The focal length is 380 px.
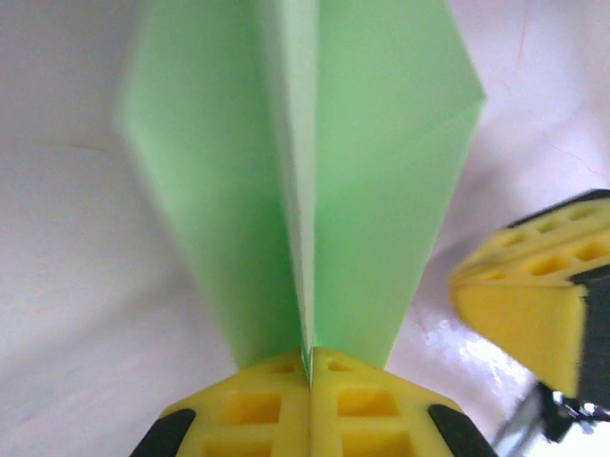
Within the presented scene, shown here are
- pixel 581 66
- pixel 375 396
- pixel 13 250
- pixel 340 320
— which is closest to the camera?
pixel 375 396

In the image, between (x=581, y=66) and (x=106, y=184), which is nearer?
(x=106, y=184)

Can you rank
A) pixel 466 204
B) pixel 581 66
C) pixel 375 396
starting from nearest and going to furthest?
pixel 375 396
pixel 466 204
pixel 581 66

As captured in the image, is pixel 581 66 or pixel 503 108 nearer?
pixel 503 108

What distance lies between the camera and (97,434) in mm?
112

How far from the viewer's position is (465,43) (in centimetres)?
17.6

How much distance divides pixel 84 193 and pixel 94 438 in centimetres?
7.3

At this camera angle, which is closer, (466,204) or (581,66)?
(466,204)

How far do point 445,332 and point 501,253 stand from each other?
0.086 metres

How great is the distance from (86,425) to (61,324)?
3.3 cm

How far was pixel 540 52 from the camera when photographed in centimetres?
21.6

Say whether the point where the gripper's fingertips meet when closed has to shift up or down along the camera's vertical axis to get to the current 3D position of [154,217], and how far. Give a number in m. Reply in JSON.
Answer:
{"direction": "up", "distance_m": 0.038}

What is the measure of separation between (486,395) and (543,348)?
0.160 m

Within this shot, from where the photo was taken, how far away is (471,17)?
17.7 centimetres

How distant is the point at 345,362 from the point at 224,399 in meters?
0.027

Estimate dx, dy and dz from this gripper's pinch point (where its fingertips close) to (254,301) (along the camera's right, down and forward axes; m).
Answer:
(-0.016, -0.013, 0.016)

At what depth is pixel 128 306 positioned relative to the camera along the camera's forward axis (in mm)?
111

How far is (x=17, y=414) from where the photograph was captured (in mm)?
100

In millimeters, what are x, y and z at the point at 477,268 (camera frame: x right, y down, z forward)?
(61, 15, 132)

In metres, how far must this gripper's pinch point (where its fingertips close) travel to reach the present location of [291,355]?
0.011

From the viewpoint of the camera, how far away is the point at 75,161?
9.8 centimetres

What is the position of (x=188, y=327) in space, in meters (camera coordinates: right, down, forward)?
(-0.038, 0.032, 0.123)

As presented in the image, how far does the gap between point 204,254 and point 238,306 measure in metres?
0.018

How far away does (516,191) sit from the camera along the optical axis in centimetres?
22.3

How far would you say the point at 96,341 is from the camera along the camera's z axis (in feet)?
0.353

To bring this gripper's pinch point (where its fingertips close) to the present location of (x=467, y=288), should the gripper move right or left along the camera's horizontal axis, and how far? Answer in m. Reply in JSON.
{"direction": "right", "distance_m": 0.052}

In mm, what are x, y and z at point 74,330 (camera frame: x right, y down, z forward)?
(-65, 29, 104)
